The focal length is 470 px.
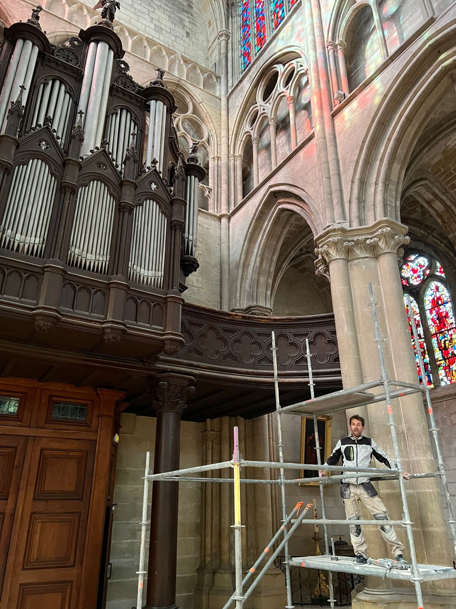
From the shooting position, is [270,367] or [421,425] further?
[270,367]

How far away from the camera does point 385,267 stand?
7.90 meters

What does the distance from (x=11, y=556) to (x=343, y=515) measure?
8.78 meters

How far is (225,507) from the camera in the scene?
33.4 ft

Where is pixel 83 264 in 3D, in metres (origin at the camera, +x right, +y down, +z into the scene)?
(-2.03, -0.56, 6.54)

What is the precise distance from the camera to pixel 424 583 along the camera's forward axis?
20.1 ft

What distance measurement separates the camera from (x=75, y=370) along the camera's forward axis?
7.44 metres

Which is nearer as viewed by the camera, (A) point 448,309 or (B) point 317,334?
(B) point 317,334

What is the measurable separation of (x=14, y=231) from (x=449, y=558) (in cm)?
713

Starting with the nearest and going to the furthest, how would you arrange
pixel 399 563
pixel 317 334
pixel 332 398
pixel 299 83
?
1. pixel 399 563
2. pixel 332 398
3. pixel 317 334
4. pixel 299 83

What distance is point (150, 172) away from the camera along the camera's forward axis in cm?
792

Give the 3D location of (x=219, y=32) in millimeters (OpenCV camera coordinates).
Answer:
(-311, -9632, 16500)

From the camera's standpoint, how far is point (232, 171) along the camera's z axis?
14.2 metres

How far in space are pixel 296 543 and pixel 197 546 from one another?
276cm

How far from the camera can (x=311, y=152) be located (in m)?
10.5

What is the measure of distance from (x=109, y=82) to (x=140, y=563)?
786 cm

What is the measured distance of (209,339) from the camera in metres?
8.11

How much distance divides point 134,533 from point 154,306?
522cm

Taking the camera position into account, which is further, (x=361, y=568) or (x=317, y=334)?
(x=317, y=334)

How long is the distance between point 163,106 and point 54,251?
4350mm

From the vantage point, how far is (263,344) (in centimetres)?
860

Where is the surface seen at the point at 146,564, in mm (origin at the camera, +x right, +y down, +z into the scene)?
(-1647, 5252, 9398)

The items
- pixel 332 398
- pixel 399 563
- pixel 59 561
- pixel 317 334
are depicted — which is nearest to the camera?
pixel 399 563
